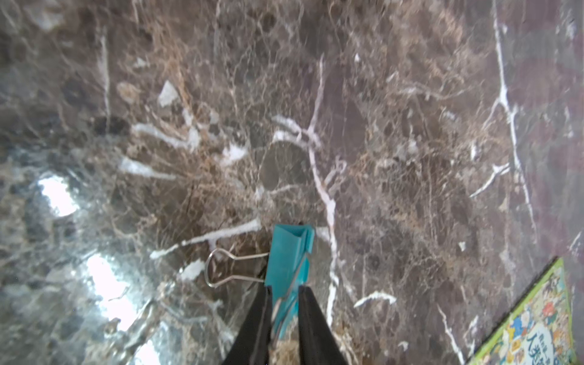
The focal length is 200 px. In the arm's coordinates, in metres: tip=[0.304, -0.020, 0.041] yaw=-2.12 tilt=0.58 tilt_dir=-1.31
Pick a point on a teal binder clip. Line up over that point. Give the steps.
Teal binder clip: at (293, 238)
Going straight down, the gripper lands at: (273, 280)
Offset right in the image: about 0.010 m
Offset up in the image: about 0.022 m
Image right, in the arm's axes = (cos(yaw), sin(yaw)) = (cos(-2.12), sin(-2.12)) = (-0.522, -0.853)
Image up, in the arm's axes = (-sin(yaw), cos(yaw)) = (0.853, -0.522)
Move = offset right * image right + offset up * image up = 0.010 * (-0.522, -0.853) + 0.022 * (0.853, -0.522) = (0.014, -0.020) m
New position = tip + move = (0.304, -0.020) + (0.014, -0.020) = (0.318, -0.040) m
Distance to move = sqrt(0.014^2 + (-0.020)^2) = 0.024 m
Lined up already (within 0.02 m)? 0.024 >= 0.02, so no
